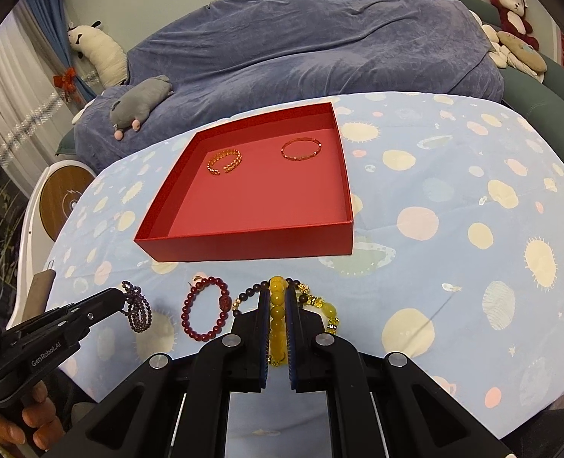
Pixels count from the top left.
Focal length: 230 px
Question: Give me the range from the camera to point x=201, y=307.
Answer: 9 inches.

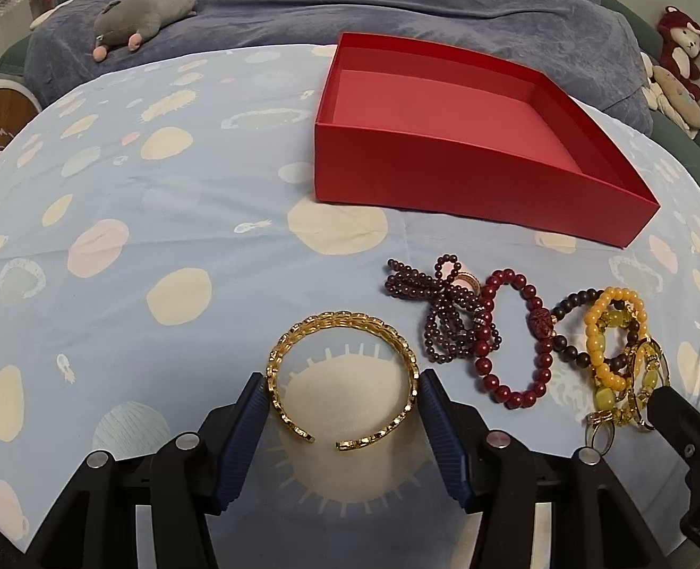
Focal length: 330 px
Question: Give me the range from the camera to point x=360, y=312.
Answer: 6 inches.

